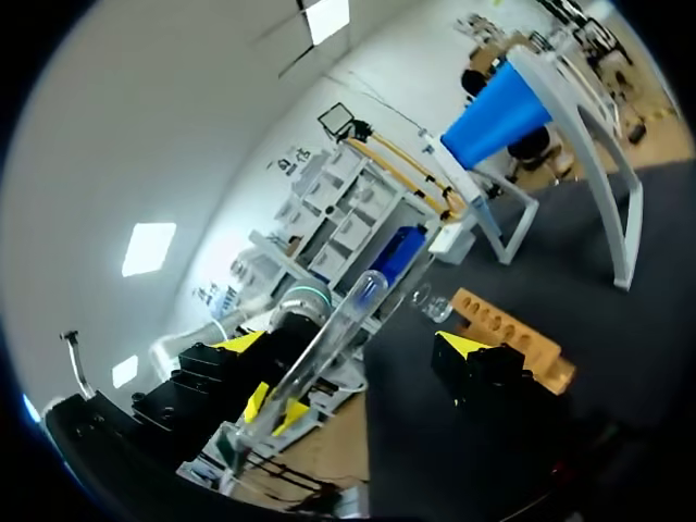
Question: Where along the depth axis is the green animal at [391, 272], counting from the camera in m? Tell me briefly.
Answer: I don't see any green animal in this image.

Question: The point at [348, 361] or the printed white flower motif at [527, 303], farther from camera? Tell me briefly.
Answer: The camera can't see the printed white flower motif from here.

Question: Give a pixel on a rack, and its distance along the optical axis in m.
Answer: [511, 337], 0.20 metres

